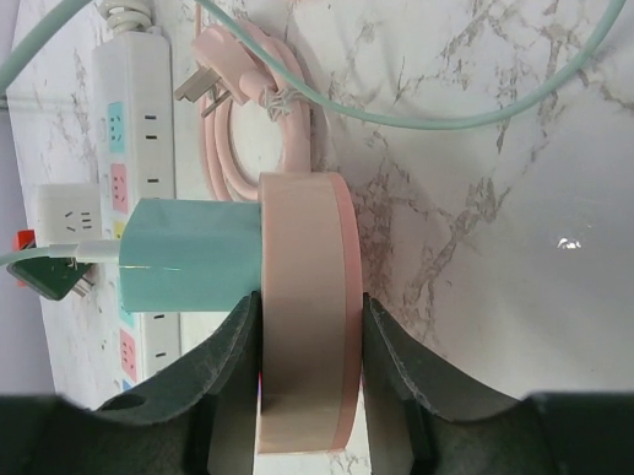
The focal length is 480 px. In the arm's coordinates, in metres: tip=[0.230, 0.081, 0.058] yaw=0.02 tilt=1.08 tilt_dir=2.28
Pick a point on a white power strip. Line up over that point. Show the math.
White power strip: pixel (131, 68)
Spot straight below the gripper: (417, 284)
Gap right in the picture ~ -0.209 m
Gap up in the picture ~ 0.114 m
Picture right, in the arm's axes = (cos(yaw), sin(yaw)) = (cos(0.02), sin(0.02)) = (1.000, 0.020)
Picture up, in the arm's axes = (-sin(yaw), cos(yaw)) = (-0.020, 1.000)
Move = gap right * picture right + gap up * picture up = -0.209 * (1.000, 0.020) + 0.114 * (-0.020, 1.000) = (-0.211, 0.110) m
Goal = tip + move = (0.230, 0.081) + (-0.211, 0.110) = (0.019, 0.191) m
Distance to move = sqrt((-0.211)**2 + 0.110**2) = 0.238 m
Lined up before the move (within 0.02 m)? 0.238 >= 0.02, so no
